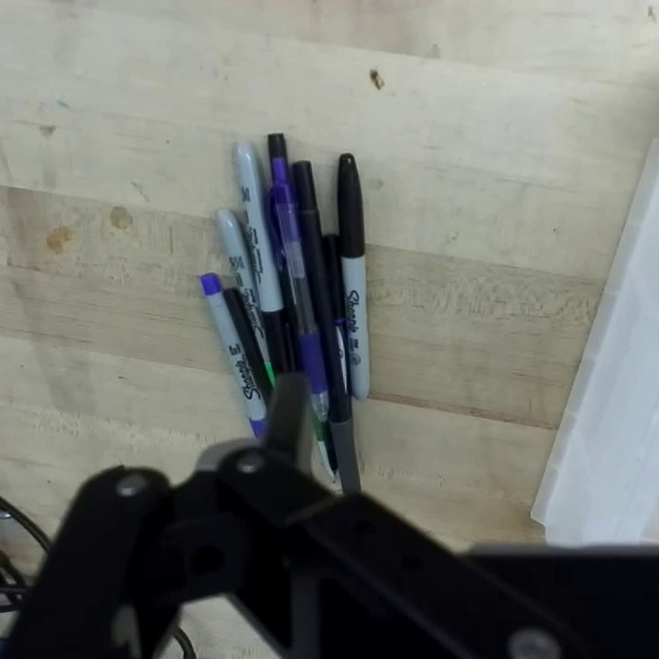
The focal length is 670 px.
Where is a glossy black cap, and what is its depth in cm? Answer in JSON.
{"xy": [350, 204], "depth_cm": 32.7}
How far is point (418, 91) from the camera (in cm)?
31.2
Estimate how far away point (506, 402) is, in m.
0.377
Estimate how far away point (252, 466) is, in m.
0.113
